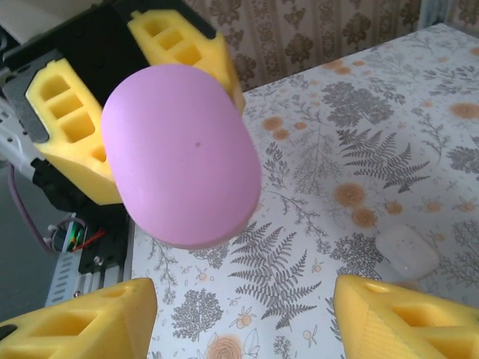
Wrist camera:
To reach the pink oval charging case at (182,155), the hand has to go left.
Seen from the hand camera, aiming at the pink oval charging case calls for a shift up.
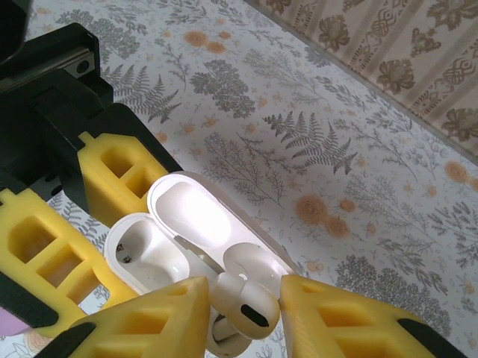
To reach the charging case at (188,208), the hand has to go left.
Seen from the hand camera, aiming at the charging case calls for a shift up.
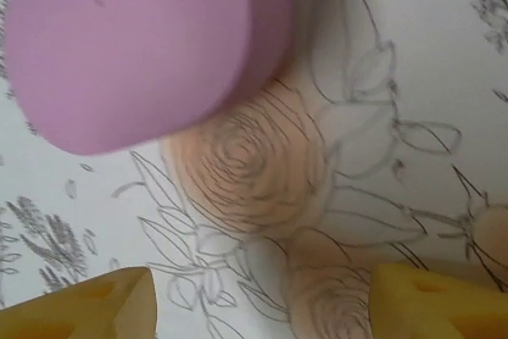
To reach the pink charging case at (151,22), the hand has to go left.
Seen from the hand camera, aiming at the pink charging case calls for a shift up.
